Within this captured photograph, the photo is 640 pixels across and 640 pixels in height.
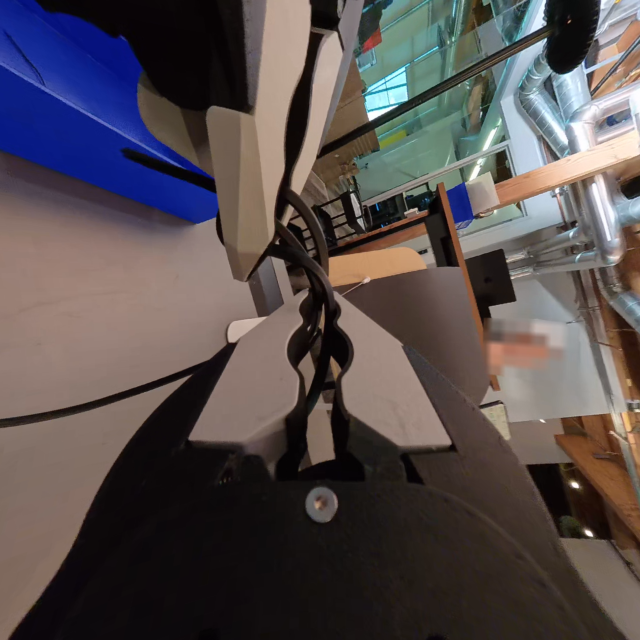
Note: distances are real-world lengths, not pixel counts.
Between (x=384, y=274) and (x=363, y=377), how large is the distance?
411 millimetres

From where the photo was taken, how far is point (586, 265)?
8.551 ft

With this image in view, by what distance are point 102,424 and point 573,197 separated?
11.816 feet

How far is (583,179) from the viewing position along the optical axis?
7.141 ft

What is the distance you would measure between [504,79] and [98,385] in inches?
180.02

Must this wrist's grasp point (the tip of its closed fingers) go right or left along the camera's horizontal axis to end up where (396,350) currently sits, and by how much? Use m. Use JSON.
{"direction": "right", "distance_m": 0.026}

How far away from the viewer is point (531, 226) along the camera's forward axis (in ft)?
10.889

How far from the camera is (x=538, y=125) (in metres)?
2.851

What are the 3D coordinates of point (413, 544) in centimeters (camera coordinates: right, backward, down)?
(1.6, -4.5, 3.7)

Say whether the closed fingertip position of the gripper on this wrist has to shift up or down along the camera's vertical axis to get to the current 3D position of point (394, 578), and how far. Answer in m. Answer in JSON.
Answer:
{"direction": "down", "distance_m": 0.055}

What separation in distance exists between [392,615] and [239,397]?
0.174 ft

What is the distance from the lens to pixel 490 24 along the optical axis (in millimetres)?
3193

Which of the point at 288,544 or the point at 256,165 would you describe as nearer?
the point at 288,544

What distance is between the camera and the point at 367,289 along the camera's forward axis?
45.0 cm

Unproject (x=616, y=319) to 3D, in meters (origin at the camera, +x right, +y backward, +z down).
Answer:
(3.573, -3.236, -0.002)

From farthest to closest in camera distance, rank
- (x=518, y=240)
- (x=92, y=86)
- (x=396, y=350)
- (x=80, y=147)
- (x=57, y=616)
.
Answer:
(x=518, y=240), (x=92, y=86), (x=80, y=147), (x=396, y=350), (x=57, y=616)

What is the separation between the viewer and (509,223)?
3.402 m

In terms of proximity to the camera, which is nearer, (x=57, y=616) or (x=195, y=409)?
(x=57, y=616)

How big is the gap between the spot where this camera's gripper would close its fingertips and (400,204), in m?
4.557

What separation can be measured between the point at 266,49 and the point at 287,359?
86 mm

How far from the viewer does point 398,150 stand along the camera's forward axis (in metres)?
4.237

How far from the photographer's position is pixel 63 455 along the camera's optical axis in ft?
0.744

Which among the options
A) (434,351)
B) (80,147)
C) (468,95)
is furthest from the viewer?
(468,95)

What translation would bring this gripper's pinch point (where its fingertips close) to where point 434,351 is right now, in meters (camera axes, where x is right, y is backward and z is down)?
(0.211, -0.345, 0.073)

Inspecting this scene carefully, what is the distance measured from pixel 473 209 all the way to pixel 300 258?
1702 millimetres

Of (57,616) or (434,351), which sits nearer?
(57,616)

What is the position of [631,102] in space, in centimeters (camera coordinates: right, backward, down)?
(212.7, -183.5, -148.4)
